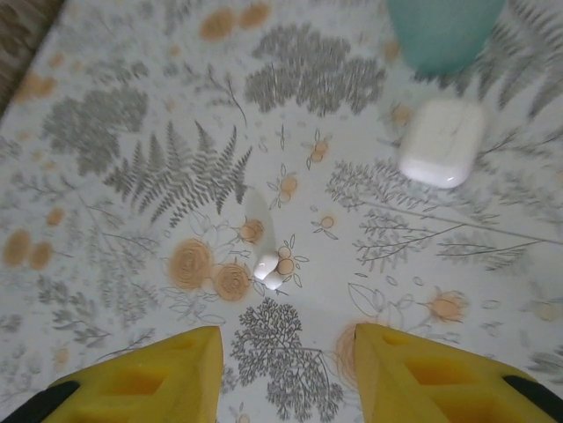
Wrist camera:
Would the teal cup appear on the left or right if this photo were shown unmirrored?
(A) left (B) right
(B) right
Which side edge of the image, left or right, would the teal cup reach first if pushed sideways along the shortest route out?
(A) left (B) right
(B) right
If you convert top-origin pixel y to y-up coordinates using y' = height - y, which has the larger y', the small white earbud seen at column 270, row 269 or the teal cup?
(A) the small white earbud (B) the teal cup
(B) the teal cup
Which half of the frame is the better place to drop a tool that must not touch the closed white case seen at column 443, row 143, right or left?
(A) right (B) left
(B) left
